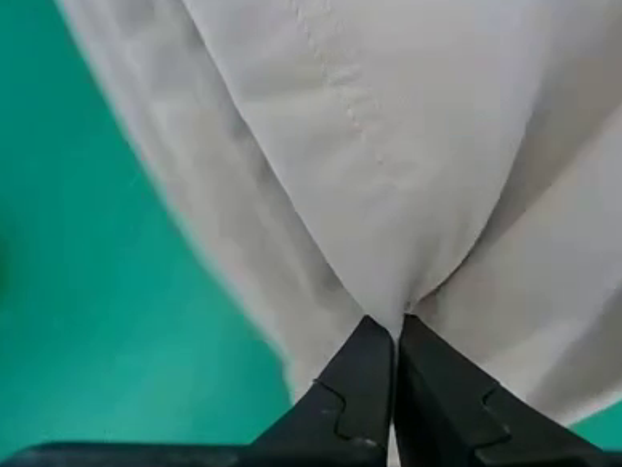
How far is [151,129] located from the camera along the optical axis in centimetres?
17.0

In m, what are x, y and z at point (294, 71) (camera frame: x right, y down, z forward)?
(-0.004, -0.043, 0.141)

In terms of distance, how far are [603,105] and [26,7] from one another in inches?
7.38

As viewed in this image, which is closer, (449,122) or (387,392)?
(387,392)

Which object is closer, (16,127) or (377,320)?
(377,320)

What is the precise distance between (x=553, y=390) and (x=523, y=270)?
0.037 m

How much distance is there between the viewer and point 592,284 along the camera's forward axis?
0.139m

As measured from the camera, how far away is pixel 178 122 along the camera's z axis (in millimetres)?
164

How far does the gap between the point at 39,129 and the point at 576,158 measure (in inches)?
6.77

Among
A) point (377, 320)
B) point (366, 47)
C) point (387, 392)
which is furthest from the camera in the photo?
point (366, 47)

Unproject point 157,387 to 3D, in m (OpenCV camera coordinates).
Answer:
(-0.051, 0.052, 0.174)

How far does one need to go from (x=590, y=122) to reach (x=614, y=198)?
0.021 metres

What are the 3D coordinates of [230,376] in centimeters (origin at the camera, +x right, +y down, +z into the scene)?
(-2.7, 4.7, 17.0)

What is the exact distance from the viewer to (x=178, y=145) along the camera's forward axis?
0.544 feet

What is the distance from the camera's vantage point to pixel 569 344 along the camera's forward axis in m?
0.143

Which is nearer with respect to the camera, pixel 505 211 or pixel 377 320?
pixel 377 320

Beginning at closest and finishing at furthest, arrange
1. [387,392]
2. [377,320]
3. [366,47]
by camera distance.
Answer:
1. [387,392]
2. [377,320]
3. [366,47]

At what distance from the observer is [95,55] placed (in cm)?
17.6

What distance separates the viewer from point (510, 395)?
6.8 cm

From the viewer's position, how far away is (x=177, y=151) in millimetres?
167

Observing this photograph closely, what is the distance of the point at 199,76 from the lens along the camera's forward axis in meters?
0.159

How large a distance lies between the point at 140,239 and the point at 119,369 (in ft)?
0.147

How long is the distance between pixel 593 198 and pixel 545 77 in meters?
0.034
